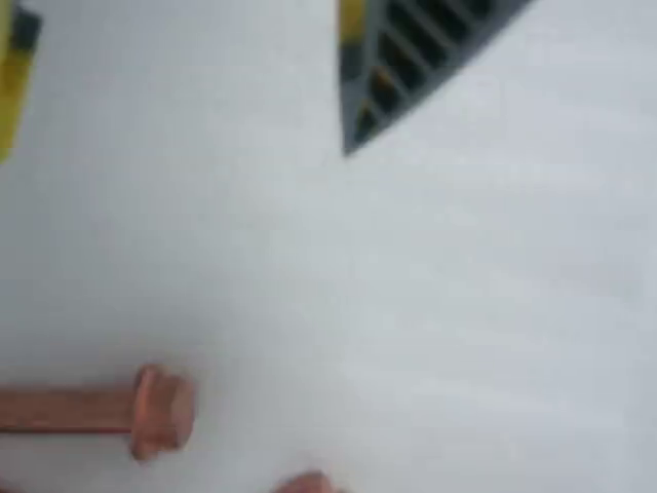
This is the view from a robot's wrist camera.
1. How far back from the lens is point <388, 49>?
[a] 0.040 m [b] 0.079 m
b
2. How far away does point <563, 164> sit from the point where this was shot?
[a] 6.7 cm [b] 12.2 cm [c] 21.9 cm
c
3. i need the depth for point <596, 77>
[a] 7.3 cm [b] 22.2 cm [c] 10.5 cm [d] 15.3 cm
b
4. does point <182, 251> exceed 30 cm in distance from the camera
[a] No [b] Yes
a
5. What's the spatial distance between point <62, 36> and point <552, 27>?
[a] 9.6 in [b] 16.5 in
a
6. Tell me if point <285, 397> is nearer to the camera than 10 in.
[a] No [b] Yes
b
